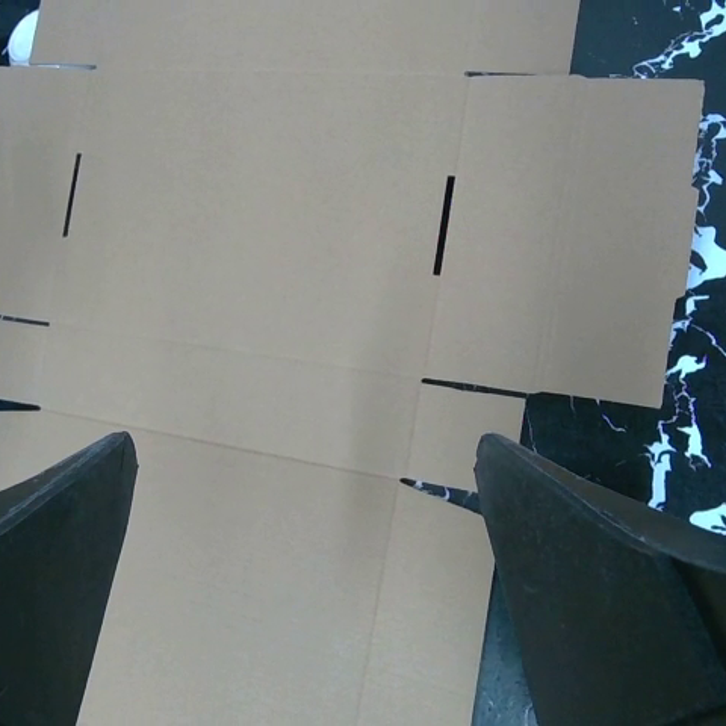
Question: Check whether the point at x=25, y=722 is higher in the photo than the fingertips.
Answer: No.

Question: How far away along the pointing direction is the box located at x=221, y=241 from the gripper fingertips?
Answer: 227 millimetres.

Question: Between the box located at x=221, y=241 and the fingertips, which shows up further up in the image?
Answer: The box located at x=221, y=241.

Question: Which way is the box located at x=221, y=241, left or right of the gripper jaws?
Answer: Left.

